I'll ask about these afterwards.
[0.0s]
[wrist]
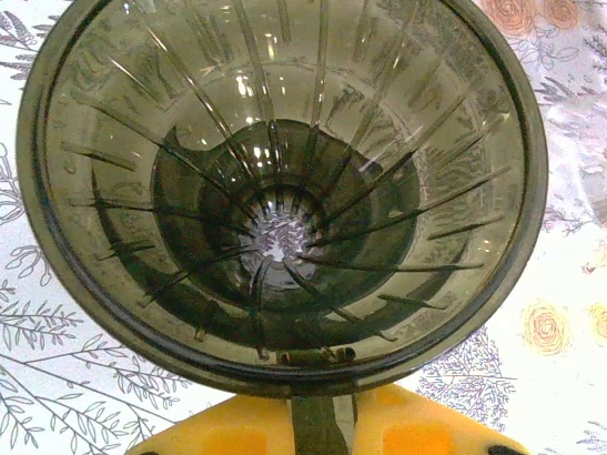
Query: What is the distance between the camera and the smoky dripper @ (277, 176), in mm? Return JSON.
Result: {"answer_mm": 154}
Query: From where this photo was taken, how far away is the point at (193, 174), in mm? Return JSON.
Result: {"answer_mm": 132}
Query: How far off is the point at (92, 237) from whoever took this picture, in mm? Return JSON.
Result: {"answer_mm": 84}
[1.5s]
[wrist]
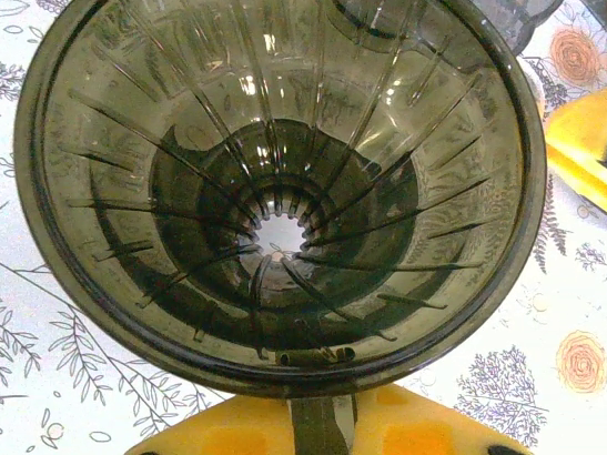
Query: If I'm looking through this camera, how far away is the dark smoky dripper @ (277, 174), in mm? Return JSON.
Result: {"answer_mm": 157}
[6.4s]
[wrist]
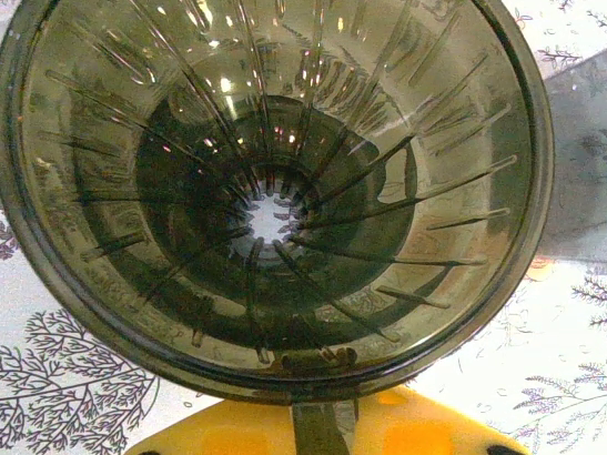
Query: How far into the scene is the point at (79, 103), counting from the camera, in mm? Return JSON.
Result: {"answer_mm": 86}
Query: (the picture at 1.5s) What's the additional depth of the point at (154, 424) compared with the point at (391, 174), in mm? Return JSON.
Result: {"answer_mm": 42}
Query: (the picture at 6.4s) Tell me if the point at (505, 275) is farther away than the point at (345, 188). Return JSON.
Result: {"answer": false}
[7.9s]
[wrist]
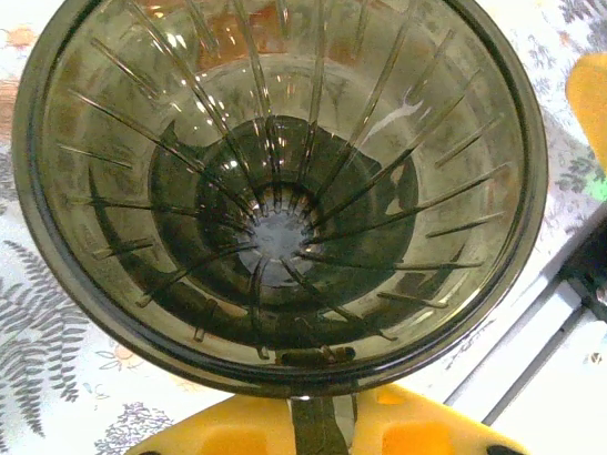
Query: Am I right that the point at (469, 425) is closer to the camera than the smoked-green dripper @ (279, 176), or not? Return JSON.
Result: {"answer": true}
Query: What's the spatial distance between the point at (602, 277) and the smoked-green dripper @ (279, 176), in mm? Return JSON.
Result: {"answer_mm": 311}
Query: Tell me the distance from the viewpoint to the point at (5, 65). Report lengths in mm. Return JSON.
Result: {"answer_mm": 280}
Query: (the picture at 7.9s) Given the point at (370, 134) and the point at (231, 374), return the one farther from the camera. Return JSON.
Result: {"answer": "point at (370, 134)"}
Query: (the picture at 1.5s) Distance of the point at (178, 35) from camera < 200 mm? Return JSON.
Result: {"answer": true}
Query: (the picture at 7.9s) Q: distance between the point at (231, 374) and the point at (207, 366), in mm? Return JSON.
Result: {"answer_mm": 4}
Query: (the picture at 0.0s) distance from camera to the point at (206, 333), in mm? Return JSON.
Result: {"answer_mm": 83}
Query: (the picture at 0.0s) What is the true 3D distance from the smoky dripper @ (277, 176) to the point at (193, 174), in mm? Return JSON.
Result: {"answer_mm": 33}
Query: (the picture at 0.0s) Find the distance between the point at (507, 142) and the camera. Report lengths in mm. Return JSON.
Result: {"answer_mm": 96}
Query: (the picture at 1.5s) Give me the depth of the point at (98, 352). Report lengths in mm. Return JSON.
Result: {"answer_mm": 177}
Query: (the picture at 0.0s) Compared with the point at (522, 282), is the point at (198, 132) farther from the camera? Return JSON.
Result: {"answer": false}
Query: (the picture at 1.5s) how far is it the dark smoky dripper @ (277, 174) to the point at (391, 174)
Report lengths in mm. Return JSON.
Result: {"answer_mm": 43}
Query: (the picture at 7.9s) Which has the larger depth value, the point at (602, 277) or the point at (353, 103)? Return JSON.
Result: {"answer": "point at (602, 277)"}
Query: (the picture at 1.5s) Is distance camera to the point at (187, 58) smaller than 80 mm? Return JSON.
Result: {"answer": false}
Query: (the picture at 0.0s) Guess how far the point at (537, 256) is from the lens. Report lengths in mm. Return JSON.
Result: {"answer_mm": 238}
